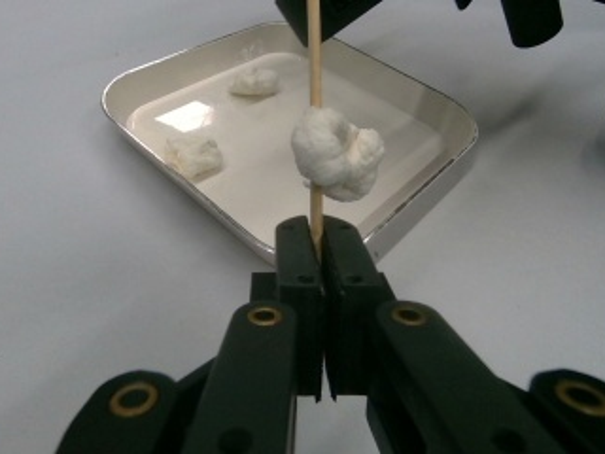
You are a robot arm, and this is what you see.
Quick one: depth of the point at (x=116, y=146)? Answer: 19.5 cm.
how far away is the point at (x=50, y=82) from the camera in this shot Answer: 22.1 cm.
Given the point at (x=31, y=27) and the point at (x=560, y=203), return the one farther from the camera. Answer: The point at (x=31, y=27).
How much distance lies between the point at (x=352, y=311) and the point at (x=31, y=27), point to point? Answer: 29.9 cm.
